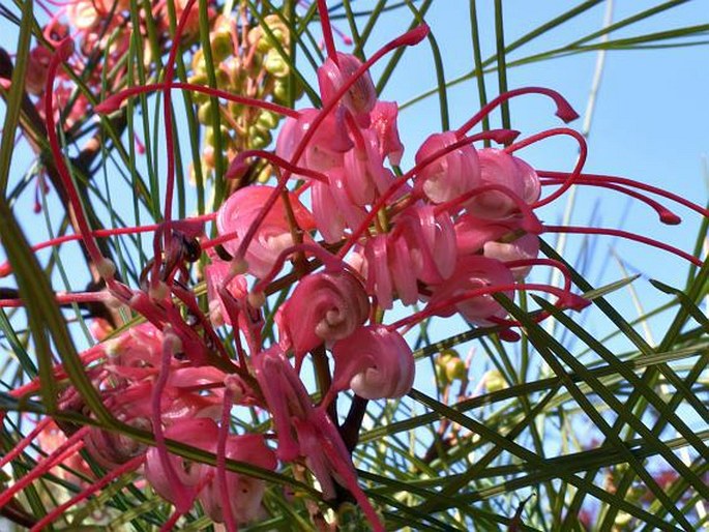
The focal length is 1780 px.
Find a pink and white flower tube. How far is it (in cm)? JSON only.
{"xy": [266, 230], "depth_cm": 20.1}
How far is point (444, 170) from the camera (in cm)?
20.0
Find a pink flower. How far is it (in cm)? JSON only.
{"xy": [307, 430], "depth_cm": 18.9}
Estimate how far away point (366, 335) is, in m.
0.195
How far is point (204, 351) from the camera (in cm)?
19.4
